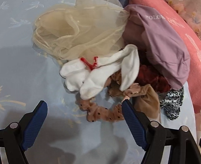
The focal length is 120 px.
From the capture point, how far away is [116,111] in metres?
0.134

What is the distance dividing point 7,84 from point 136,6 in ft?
0.720

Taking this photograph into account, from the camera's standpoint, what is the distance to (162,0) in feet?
2.285

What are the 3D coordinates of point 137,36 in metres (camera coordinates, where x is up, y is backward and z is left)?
(0.062, -0.148, -0.054)

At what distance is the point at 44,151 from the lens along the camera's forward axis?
10.2cm

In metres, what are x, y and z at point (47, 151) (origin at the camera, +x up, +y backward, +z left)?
(-0.080, -0.103, 0.056)

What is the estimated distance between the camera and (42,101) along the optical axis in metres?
0.097

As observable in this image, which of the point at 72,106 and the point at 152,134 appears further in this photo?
the point at 72,106

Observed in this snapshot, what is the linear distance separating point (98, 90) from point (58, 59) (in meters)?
0.077

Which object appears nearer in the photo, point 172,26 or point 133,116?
point 133,116

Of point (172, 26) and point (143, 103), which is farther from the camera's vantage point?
point (172, 26)

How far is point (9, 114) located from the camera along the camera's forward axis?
101mm

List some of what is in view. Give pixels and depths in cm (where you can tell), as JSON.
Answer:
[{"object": "leopard-print band", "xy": [172, 101]}, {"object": "dotted tan scrunchie", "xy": [101, 113], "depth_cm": 13.5}, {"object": "lilac cloth", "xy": [163, 45], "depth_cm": 12.5}, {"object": "cream mesh cloth", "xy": [78, 32]}, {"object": "dark red scrunchie", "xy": [152, 79], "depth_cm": 15.2}]

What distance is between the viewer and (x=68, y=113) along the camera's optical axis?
13.3 centimetres

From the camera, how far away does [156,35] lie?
124mm

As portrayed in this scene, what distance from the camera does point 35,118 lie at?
0.257 feet

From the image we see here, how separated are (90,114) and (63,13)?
0.136m

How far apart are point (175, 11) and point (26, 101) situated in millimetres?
1340
